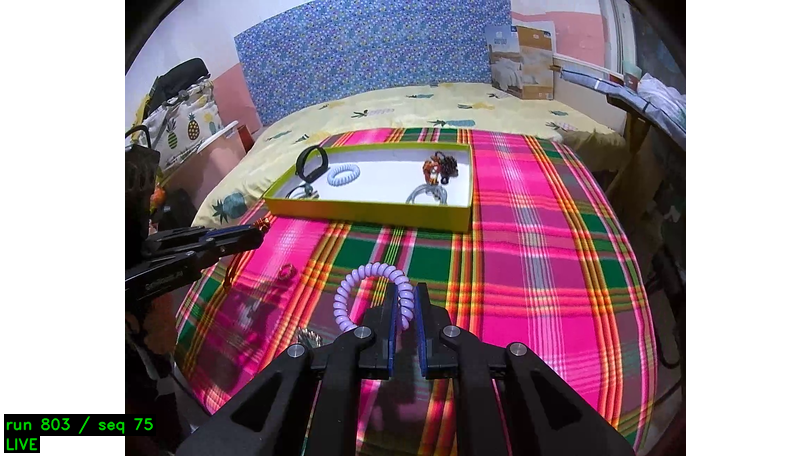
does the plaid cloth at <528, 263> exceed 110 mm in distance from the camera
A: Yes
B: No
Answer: A
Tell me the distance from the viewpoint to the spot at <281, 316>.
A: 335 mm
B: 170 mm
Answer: B
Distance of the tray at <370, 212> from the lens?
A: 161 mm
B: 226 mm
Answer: B
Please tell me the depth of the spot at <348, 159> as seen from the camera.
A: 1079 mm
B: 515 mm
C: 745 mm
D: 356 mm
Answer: D
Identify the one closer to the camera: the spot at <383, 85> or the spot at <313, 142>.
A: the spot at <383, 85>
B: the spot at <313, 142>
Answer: B
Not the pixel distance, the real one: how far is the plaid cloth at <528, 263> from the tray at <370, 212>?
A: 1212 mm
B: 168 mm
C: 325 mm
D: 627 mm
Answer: B
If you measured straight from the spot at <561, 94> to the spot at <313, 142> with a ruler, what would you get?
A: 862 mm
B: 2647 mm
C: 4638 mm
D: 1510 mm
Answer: D
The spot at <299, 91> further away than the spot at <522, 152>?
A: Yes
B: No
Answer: A
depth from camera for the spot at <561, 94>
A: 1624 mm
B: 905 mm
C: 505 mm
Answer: B
